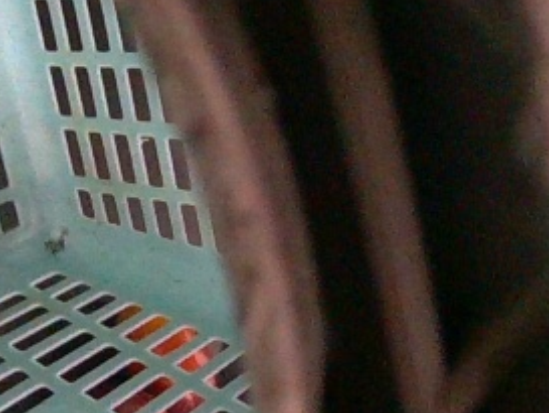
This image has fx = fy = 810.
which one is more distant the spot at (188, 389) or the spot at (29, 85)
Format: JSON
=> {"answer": "spot at (29, 85)"}
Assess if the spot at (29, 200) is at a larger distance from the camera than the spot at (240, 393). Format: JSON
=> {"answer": true}
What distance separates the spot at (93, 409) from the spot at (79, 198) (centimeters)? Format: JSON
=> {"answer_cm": 10.6}
